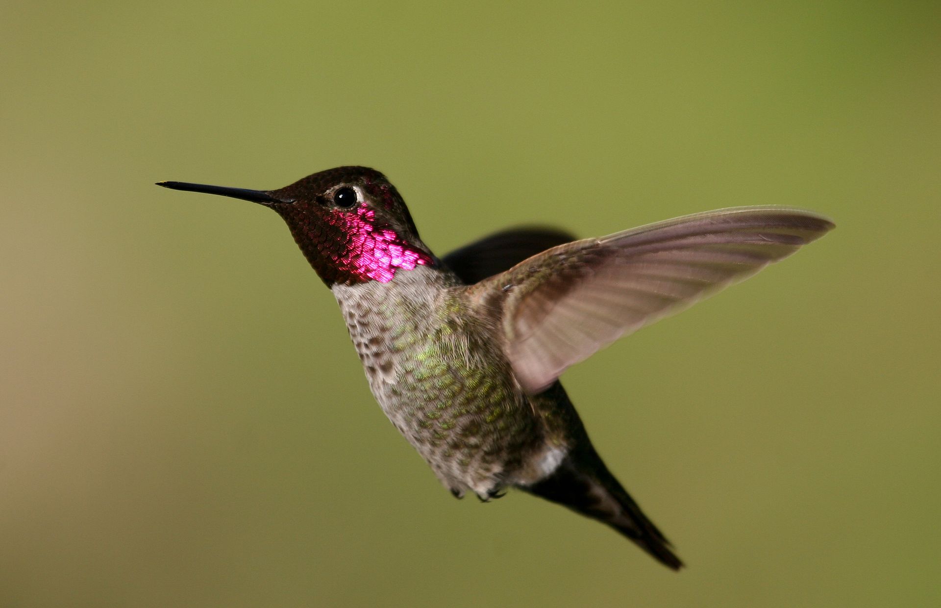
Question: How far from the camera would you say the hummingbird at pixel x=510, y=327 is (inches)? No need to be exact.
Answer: Roughly 7 in.

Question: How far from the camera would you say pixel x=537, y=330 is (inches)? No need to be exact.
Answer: Roughly 7 in.

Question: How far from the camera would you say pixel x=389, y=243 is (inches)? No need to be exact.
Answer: Roughly 7 in.

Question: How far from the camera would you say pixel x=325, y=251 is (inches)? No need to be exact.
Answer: Roughly 7 in.

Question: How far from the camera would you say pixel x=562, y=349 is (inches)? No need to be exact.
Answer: Roughly 7 in.

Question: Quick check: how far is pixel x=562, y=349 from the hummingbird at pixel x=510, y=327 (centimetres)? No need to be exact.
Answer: Roughly 1 cm.

